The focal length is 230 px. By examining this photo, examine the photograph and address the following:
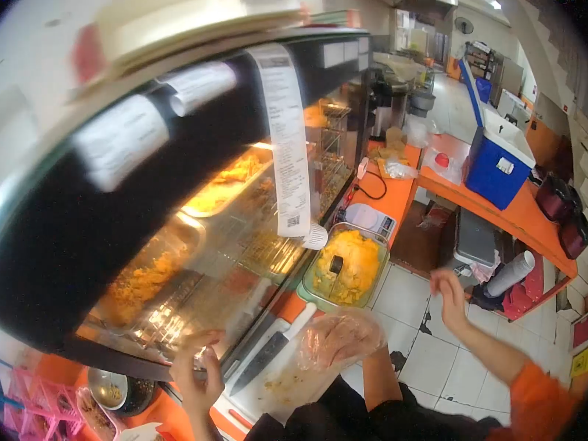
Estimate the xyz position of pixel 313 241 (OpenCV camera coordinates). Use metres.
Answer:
(0.037, 0.038, 0.417)

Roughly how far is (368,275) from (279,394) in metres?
0.431

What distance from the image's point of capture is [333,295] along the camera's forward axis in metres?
0.659

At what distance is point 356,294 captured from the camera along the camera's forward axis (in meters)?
0.650

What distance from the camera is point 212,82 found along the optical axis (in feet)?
0.479

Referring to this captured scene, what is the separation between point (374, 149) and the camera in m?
1.104

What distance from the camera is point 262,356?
551 mm

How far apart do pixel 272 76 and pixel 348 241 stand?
60.9cm

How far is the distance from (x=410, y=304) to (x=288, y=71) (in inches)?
65.48

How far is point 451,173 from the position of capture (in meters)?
1.052

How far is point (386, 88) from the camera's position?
0.920 metres

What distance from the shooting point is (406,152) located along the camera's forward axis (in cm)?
101.4

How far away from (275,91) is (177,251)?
0.285m

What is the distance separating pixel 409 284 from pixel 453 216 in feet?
2.046

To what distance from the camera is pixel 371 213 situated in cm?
81.5

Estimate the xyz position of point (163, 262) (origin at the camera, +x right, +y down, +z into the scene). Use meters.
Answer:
(-0.214, 0.069, 0.321)

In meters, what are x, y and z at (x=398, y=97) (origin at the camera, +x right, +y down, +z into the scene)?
(0.581, -0.667, 1.004)
